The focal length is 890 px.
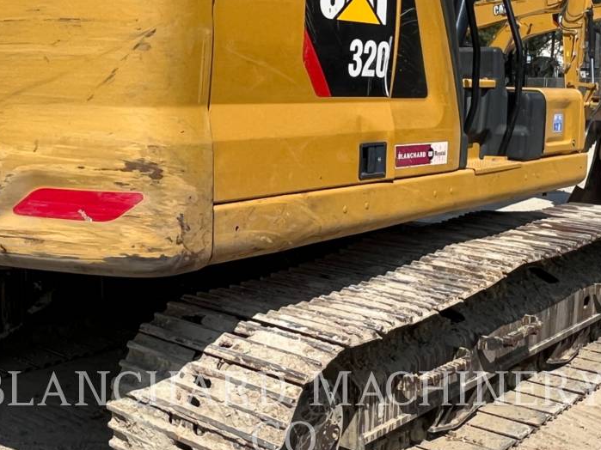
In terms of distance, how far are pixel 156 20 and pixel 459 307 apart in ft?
7.10

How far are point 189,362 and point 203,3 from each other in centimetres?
126

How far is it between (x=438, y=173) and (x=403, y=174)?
0.88 ft

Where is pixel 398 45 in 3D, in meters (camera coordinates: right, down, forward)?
(0.38, -0.70, 3.47)

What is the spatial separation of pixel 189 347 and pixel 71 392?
1.65 metres

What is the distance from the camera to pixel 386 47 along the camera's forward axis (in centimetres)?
340

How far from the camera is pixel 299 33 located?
9.88 ft

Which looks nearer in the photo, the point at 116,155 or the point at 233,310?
the point at 116,155

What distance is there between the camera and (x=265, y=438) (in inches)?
110

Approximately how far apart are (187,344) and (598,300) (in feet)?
9.64

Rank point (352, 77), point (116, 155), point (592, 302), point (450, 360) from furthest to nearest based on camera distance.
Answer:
point (592, 302) > point (450, 360) > point (352, 77) > point (116, 155)

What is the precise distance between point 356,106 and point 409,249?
1100 mm

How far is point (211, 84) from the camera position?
8.94 feet

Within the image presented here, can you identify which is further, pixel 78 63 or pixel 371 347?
pixel 371 347

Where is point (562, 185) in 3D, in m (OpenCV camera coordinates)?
(1.42, -0.22, 4.87)

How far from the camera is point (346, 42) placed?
127 inches

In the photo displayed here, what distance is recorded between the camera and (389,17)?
341 centimetres

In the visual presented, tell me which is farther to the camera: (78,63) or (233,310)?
(233,310)

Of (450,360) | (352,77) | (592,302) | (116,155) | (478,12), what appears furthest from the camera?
(478,12)

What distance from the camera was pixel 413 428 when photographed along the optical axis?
3.98 metres

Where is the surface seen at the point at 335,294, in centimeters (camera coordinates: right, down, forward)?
(14, 27, 350)

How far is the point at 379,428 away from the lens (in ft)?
11.7

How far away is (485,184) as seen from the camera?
4.08 m
